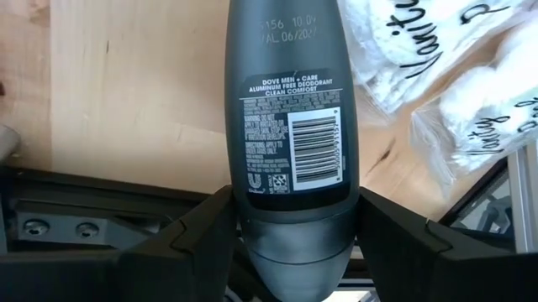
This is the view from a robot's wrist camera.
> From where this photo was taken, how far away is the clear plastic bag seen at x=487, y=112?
141 millimetres
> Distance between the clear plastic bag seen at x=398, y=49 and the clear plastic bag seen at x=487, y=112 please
73 millimetres
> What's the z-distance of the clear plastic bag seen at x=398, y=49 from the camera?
109 millimetres
